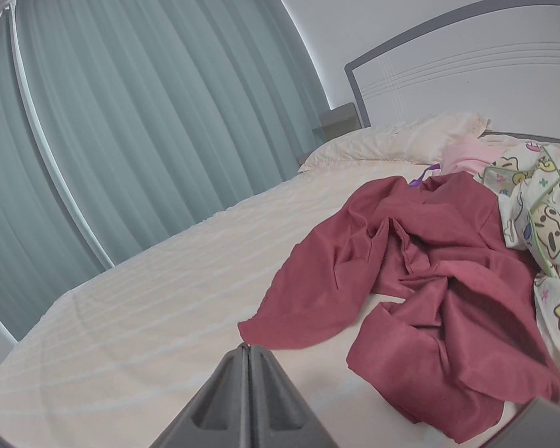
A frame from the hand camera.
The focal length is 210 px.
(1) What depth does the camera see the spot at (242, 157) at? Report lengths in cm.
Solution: The camera is 125cm from the spot at (242, 157).
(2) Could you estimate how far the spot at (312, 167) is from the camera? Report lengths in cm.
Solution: About 100cm from the camera.
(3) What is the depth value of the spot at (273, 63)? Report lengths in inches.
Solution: It's about 47in away.
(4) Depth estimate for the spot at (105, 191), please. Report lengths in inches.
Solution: About 39in.
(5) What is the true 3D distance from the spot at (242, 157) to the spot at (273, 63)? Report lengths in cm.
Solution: Best guess: 68cm.
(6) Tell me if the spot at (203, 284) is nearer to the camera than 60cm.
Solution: Yes.
